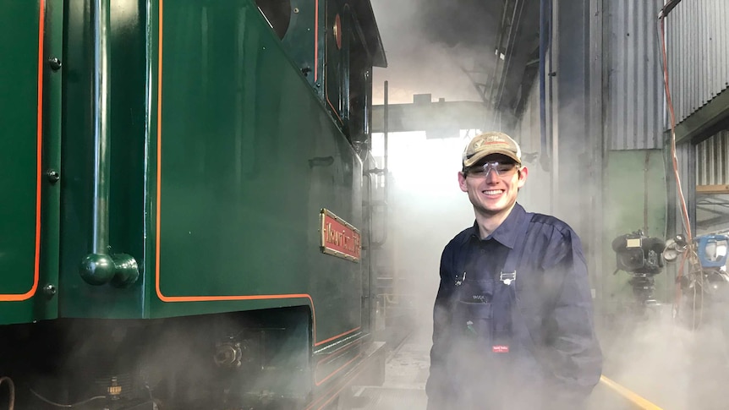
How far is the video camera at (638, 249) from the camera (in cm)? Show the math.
Opposite edges: (611, 246), (665, 246)
True span ≈ 34.9 cm
Span in pixels = 665 − 611 = 54 px
Focal length ≈ 530 px
Depth = focal length × true span / span in pixels = 530 × 34.9 / 54 = 342.5 cm
